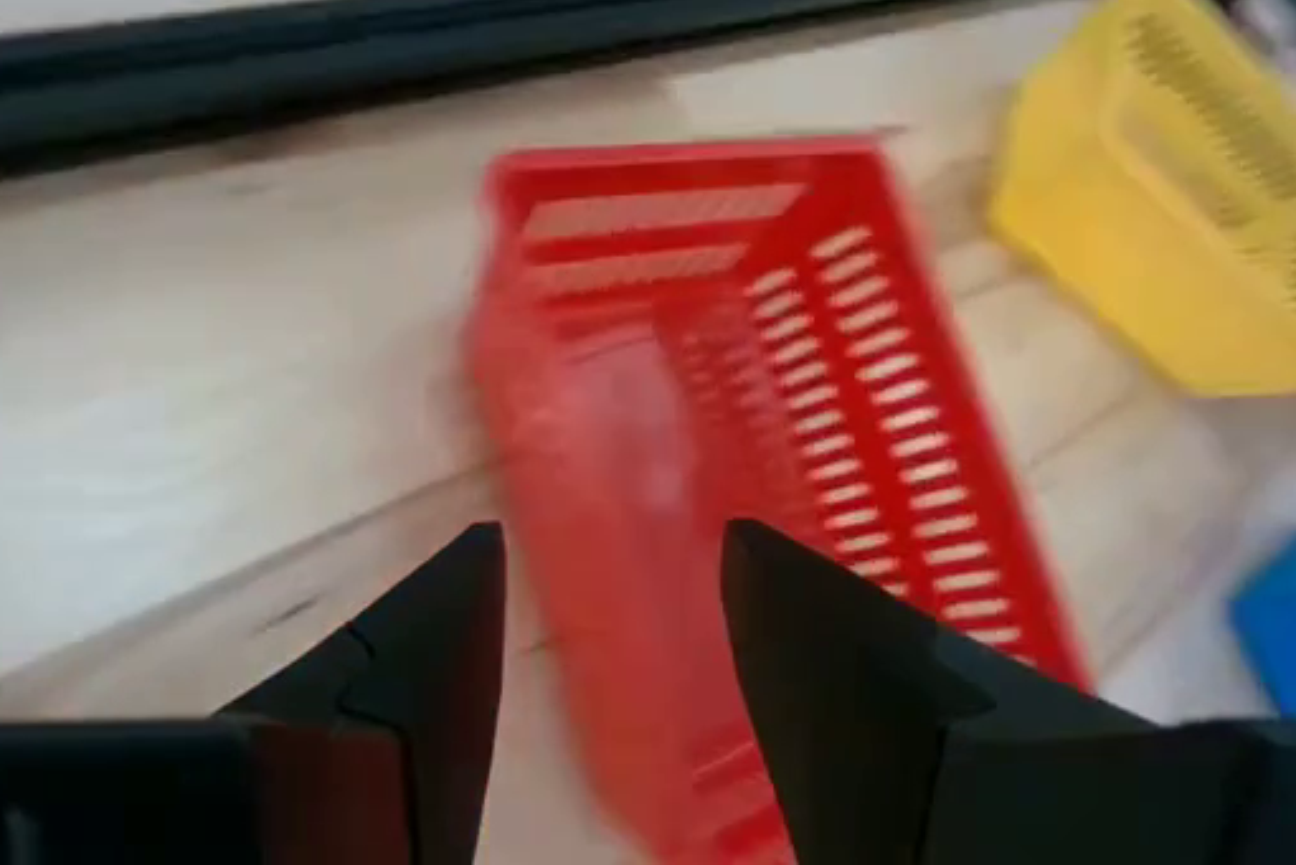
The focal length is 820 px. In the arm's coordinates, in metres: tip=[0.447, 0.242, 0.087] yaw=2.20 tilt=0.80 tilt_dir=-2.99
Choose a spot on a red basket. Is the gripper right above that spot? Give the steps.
Red basket: pixel (719, 369)
Where the gripper would land: (415, 622)
Error right in the image: about 0.086 m
Error up in the image: about 0.075 m
Image right, in the arm's axes = (cos(yaw), sin(yaw)) = (cos(2.20), sin(2.20)) = (-0.589, 0.808)
Image up, in the arm's axes = (-sin(yaw), cos(yaw)) = (-0.808, -0.589)
Move = error right * image right + error up * image up = 0.086 * (-0.589, 0.808) + 0.075 * (-0.808, -0.589) = (-0.111, 0.025) m
Target = tip + move = (0.447, 0.242) + (-0.111, 0.025) = (0.336, 0.267) m
Length of the move = sqrt((-0.111)^2 + 0.025^2) = 0.114 m
Lined up (within 0.02 m)? 0.114 >= 0.02, so no
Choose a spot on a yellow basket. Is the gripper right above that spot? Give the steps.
Yellow basket: pixel (1216, 239)
Where the gripper would land: (415, 622)
Error right in the image: about 0.252 m
Error up in the image: about 0.130 m
Image right, in the arm's axes = (cos(yaw), sin(yaw)) = (cos(2.20), sin(2.20)) = (-0.589, 0.808)
Image up, in the arm's axes = (-sin(yaw), cos(yaw)) = (-0.808, -0.589)
Move = error right * image right + error up * image up = 0.252 * (-0.589, 0.808) + 0.130 * (-0.808, -0.589) = (-0.253, 0.127) m
Target = tip + move = (0.447, 0.242) + (-0.253, 0.127) = (0.194, 0.369) m
Length of the move = sqrt((-0.253)^2 + 0.127^2) = 0.283 m
Lined up (within 0.02 m)? 0.283 >= 0.02, so no
